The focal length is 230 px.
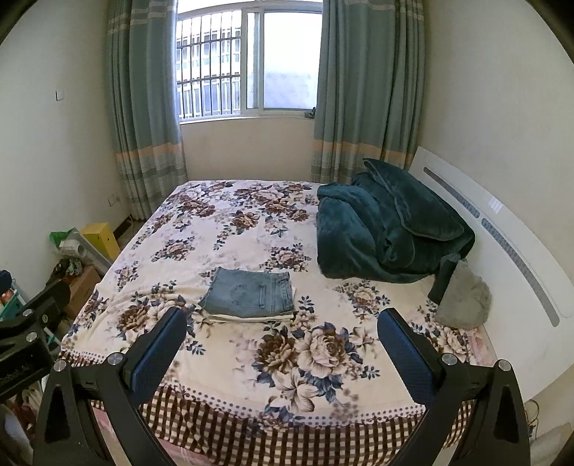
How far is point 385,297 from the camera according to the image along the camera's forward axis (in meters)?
0.901

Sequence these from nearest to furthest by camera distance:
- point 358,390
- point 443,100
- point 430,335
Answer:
point 358,390 < point 430,335 < point 443,100

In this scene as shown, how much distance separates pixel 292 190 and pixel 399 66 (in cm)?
135.4

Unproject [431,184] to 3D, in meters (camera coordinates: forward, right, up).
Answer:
(1.401, 1.048, 0.363)

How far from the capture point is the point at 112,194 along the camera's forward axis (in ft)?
5.867

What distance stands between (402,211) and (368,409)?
83.0 centimetres

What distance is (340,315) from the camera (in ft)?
2.707

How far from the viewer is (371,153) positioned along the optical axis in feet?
5.722

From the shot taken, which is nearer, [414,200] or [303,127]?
[414,200]

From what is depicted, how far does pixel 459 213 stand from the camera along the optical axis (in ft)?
3.530

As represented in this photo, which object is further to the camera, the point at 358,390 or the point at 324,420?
the point at 358,390

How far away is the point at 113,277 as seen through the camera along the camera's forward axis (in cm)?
90.9

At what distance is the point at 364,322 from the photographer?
798 millimetres

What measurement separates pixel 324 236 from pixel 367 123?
1181 mm

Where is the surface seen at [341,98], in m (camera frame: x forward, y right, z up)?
(1.474, 0.414, 1.013)

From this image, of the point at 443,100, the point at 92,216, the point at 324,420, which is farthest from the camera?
the point at 92,216

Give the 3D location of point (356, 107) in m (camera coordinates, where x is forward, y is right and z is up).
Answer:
(1.527, 0.542, 0.980)

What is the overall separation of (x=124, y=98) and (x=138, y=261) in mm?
1582

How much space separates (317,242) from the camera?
106.8 centimetres

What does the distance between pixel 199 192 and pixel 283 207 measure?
681 mm

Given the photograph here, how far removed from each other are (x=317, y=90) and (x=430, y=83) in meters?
0.966

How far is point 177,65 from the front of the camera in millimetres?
1505

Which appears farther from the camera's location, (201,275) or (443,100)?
(443,100)
